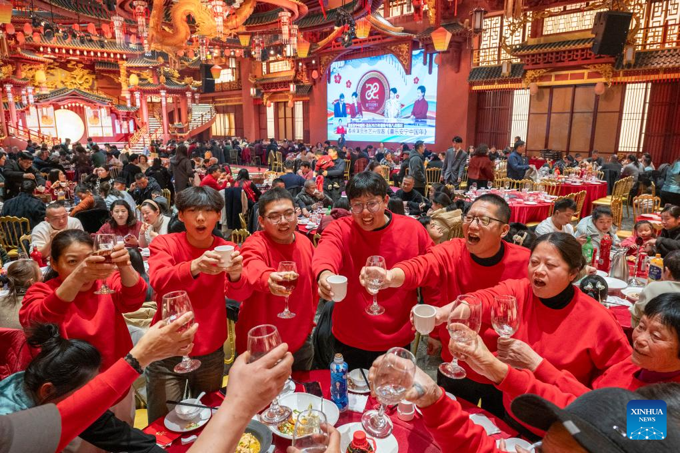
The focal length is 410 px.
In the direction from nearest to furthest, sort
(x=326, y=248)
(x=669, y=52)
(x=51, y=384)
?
(x=51, y=384)
(x=326, y=248)
(x=669, y=52)

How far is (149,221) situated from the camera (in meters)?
4.15

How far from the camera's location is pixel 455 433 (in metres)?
1.20

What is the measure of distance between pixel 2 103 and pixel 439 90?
62.8ft

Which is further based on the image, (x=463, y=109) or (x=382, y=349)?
(x=463, y=109)

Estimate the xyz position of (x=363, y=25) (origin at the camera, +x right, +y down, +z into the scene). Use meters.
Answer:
(0.64, -5.43, 11.00)

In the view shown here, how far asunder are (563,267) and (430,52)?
1412 centimetres

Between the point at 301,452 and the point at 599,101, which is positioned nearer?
the point at 301,452

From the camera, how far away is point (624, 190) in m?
8.02

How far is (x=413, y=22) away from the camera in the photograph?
1436cm

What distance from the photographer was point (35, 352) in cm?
197

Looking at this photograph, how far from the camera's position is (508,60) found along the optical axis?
1234 centimetres

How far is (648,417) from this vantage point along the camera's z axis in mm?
814

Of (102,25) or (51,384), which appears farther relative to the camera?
(102,25)

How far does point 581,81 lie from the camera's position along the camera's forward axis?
37.5ft

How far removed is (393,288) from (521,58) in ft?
40.0

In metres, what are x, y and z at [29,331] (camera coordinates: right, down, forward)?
(-1.23, 0.42, 1.61)

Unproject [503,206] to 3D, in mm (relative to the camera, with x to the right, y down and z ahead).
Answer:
(815, -102, 2035)

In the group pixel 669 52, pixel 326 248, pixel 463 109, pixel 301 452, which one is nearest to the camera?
pixel 301 452

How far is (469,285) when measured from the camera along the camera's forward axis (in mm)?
2078

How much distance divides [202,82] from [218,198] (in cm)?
2555

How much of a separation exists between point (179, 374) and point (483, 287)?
1.57 meters

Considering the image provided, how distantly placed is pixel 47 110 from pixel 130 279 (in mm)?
25342
